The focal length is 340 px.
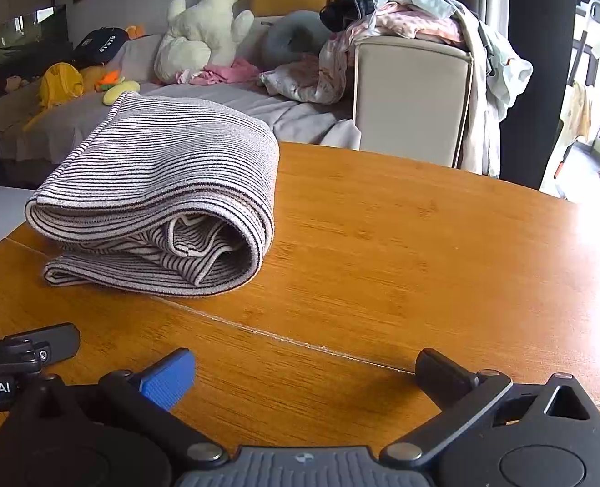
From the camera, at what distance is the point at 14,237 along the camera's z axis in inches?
10.01

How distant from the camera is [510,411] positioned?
7.3cm

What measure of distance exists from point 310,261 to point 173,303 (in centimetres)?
8.8

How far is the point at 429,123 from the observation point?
640mm

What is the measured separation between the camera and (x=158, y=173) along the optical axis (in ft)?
0.603

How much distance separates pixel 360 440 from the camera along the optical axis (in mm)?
121

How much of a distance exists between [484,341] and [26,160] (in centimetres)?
205.1

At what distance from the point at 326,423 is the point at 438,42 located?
0.784 metres

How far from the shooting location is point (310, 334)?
0.167 m

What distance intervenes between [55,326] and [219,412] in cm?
9.7

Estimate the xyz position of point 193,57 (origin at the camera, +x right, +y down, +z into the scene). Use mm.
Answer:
(-450, -799, 1239)

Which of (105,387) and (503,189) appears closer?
(105,387)

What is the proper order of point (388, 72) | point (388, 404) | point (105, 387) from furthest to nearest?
1. point (388, 72)
2. point (388, 404)
3. point (105, 387)

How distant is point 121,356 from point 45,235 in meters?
0.092

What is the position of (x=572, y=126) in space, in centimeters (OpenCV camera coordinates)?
(117.4, -54.6, 106.4)

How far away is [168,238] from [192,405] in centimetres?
8.3

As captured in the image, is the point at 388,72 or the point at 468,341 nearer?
the point at 468,341

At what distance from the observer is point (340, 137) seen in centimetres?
71.6

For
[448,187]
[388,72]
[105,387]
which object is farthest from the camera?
[388,72]

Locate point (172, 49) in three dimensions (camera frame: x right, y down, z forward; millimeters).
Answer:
(-570, -886, 1281)

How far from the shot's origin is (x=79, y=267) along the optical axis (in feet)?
0.611

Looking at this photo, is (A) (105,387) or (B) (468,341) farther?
(B) (468,341)

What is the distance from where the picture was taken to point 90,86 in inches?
59.59
